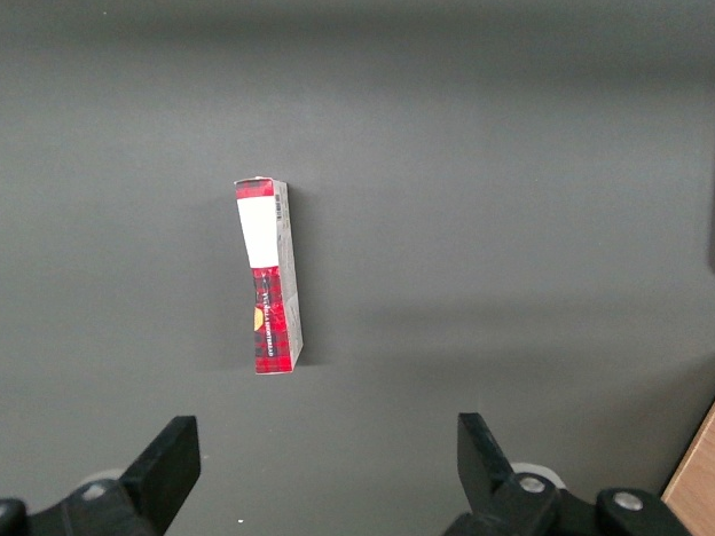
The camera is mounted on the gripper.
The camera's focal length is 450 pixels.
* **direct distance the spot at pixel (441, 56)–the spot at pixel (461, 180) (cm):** 13.9
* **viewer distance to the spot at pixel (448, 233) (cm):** 53.3
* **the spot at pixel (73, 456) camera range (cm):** 58.1
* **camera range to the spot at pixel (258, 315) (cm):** 47.7
